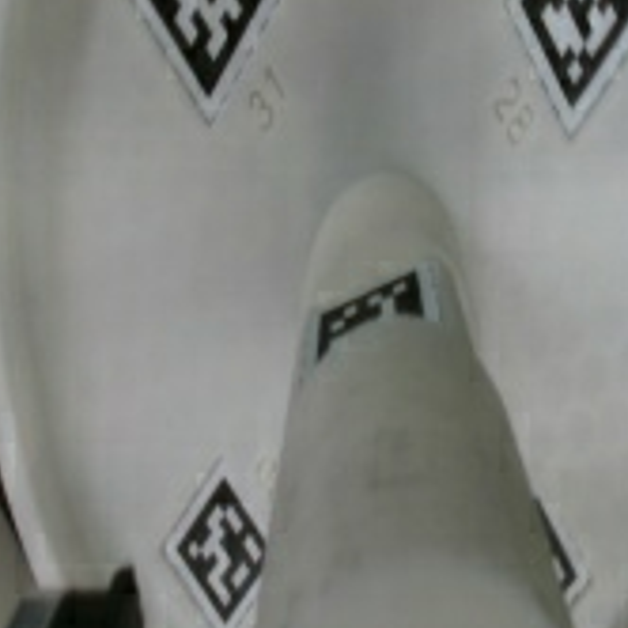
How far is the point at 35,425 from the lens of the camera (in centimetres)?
16.4

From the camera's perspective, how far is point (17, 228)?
0.520 feet

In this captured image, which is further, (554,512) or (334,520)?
(554,512)

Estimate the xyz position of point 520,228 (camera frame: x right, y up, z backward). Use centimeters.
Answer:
(5.4, 1.2, -15.2)

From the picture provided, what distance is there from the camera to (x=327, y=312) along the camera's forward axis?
0.113 metres

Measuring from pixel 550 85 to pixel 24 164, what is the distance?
5.20 inches

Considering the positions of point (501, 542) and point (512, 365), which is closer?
point (501, 542)

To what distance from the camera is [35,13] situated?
149mm

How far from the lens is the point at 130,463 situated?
0.566 feet

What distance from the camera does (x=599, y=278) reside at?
6.05 inches

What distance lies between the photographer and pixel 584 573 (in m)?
0.172

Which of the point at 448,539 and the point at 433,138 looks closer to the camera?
the point at 448,539

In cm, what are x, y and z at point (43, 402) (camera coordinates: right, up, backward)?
(-7.2, -1.3, -16.6)

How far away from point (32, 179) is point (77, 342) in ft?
0.086

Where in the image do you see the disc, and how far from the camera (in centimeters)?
(380, 51), 14.6 centimeters

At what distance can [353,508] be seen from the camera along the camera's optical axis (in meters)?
0.069

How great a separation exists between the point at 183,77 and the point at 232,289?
0.033 m
